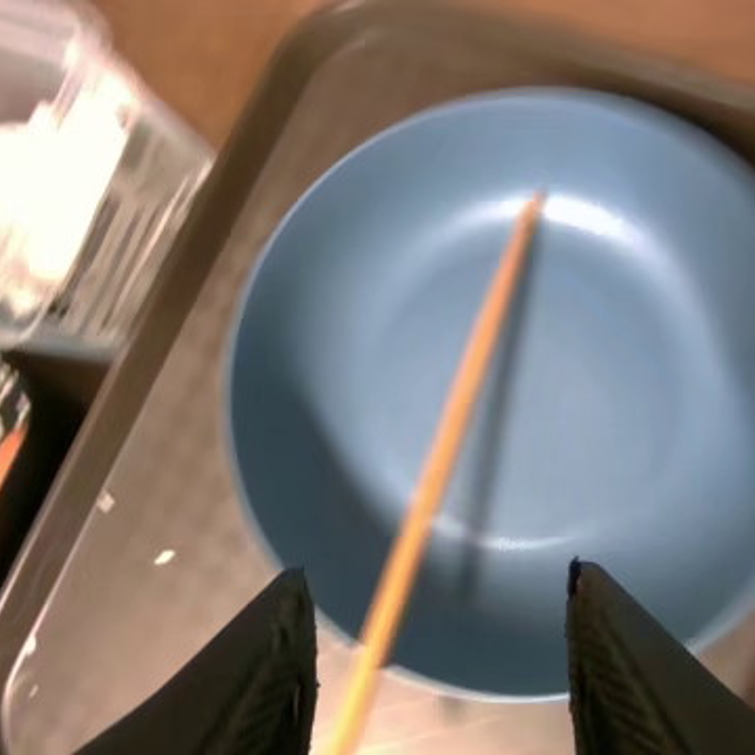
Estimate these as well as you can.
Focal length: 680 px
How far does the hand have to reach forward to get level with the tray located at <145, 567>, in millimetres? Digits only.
169
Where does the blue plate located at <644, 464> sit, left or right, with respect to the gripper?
right
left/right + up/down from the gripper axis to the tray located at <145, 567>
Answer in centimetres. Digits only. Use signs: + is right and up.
[-12.7, -13.4]
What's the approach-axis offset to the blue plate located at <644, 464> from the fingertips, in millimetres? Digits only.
143
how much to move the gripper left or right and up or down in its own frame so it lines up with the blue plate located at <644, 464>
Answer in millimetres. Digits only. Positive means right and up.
[80, -63]
